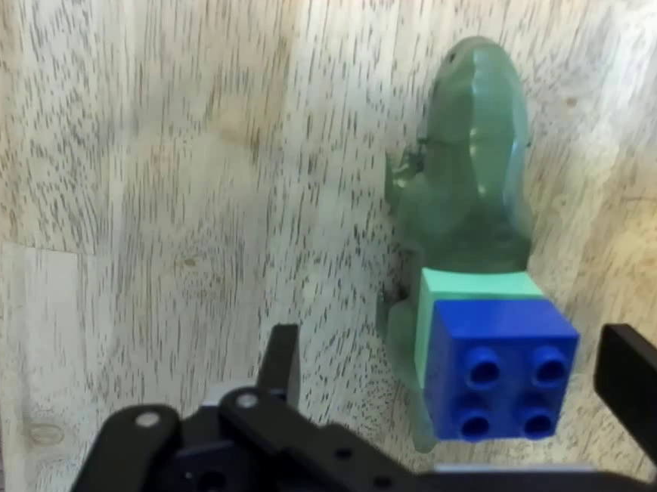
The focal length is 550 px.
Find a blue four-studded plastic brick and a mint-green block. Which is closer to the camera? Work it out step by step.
Blue four-studded plastic brick: pixel (503, 341), depth ≈ 13.2 cm
Mint-green block: pixel (445, 286), depth ≈ 15.7 cm
Comparison: 13.2 < 15.7
Closer to the camera: blue four-studded plastic brick
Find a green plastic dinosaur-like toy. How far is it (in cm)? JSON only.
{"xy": [455, 191], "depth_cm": 16.4}
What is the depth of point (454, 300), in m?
0.153
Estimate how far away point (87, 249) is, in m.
0.213
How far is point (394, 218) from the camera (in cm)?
21.6
